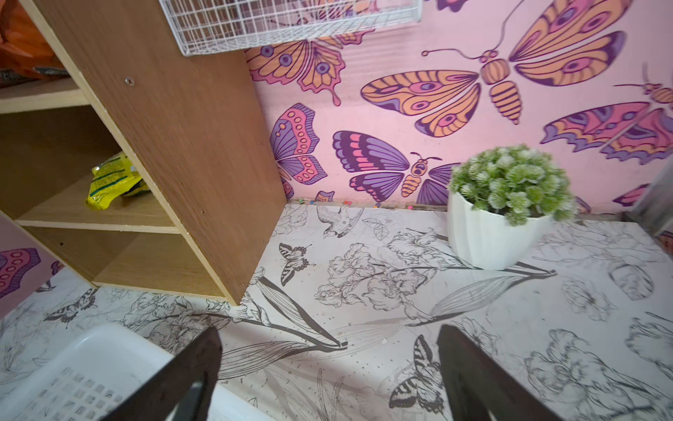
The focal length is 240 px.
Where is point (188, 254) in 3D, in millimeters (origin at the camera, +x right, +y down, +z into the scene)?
(-284, 88, 471)

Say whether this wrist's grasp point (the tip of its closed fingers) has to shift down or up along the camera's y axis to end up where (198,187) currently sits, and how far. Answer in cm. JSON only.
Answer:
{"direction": "up", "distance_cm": 7.4}

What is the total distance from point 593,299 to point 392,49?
1.482 feet

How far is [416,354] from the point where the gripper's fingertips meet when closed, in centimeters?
27.6

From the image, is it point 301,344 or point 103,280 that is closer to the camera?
point 301,344

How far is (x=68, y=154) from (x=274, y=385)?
0.50 m

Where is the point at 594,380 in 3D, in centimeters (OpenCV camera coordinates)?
(29.9, 18.4, 26.8)

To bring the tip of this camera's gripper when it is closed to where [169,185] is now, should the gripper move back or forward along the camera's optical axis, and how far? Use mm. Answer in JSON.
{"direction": "forward", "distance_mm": 171}

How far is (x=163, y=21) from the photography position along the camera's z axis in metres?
0.25

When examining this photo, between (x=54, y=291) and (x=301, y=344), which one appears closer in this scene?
(x=301, y=344)

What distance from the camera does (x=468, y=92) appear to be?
396 millimetres

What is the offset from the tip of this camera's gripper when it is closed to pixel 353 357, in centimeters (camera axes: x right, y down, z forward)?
(3.0, 13.8, 22.3)

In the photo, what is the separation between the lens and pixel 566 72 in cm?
35.3

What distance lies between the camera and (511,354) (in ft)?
0.97

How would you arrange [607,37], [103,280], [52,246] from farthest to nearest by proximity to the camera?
[103,280], [52,246], [607,37]

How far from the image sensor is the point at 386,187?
540mm

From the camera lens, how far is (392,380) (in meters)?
0.29

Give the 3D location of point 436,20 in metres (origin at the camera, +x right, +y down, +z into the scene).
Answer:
(0.159, -0.259, 0.353)

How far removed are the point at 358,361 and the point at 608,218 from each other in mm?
529

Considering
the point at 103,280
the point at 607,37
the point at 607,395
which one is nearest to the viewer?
the point at 607,395

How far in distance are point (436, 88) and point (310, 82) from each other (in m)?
0.22

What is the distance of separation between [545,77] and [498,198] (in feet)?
0.76

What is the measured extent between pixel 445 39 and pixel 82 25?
42.6 cm

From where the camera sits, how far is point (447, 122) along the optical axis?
43.1 centimetres

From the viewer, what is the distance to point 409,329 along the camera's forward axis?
1.097 ft

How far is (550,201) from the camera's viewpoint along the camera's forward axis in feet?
0.88

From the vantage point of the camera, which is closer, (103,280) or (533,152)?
(533,152)
